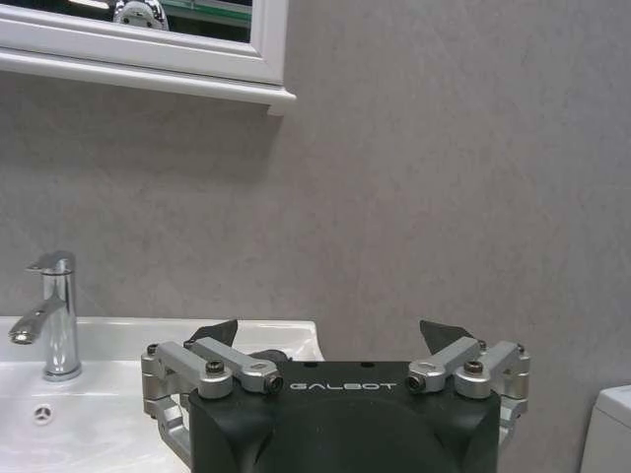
I want to know how far the point at x=251, y=189 is from the camera. (Unit: cm) Return JSON.
=> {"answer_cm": 66.4}
Quick sanity check: the point at x=337, y=171 more than 200 centimeters out from the camera? Return JSON.
=> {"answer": false}
I want to know how far the point at x=163, y=124 is from the camera. (Unit: cm) Return JSON.
=> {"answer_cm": 62.0}
depth of the point at x=463, y=101
(Unit: cm) Return JSON.
=> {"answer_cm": 71.8}
Report the depth value at the point at x=369, y=135. (Unit: cm) Return JSON.
=> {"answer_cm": 69.1}
The point at x=323, y=335 from the point at x=369, y=135, distance, in cm? Return JSON.
=> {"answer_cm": 38.1}
How much distance separates the camera from the point at x=524, y=65, in cm? Return JSON.
=> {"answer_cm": 73.3}
